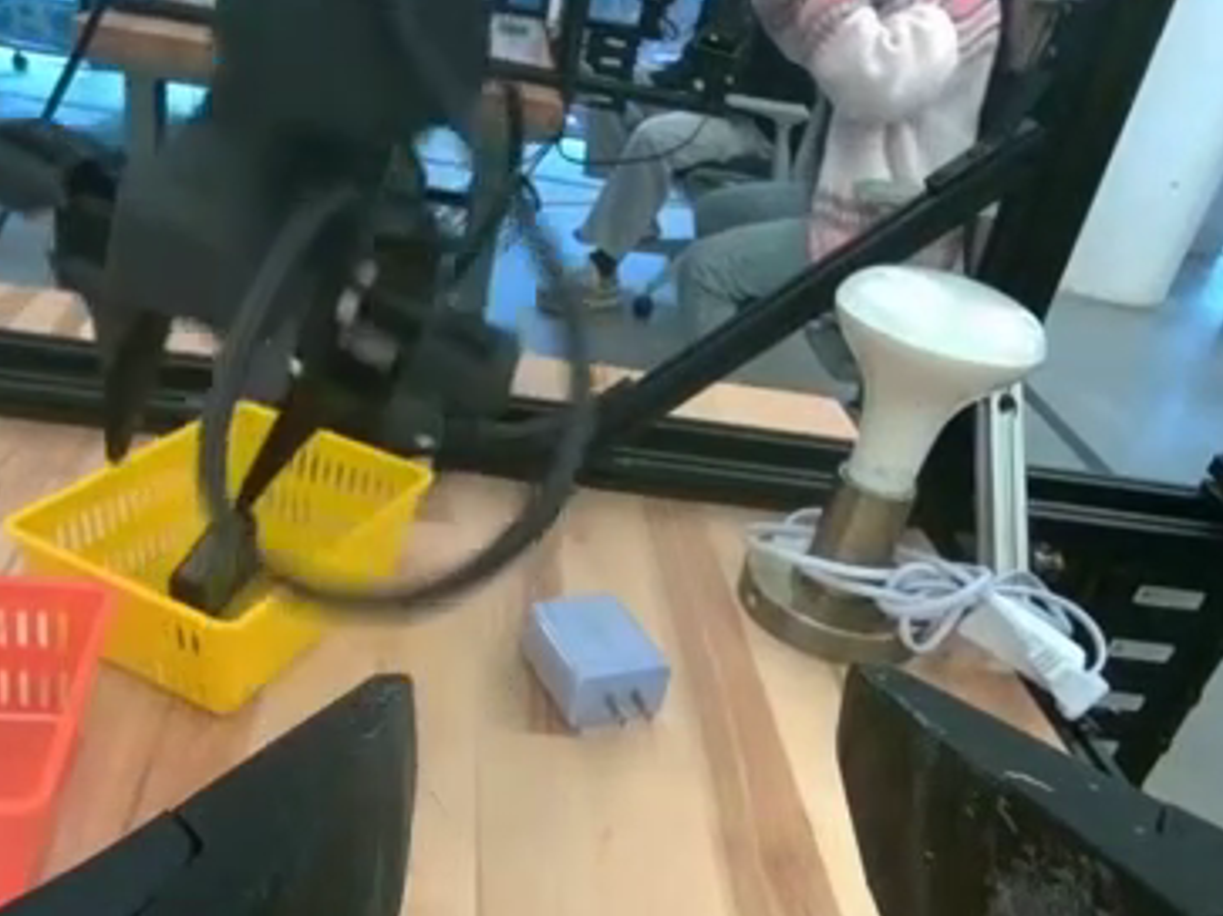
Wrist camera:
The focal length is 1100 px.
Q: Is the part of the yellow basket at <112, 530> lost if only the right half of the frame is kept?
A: yes
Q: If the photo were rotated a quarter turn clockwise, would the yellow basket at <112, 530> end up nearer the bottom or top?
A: top
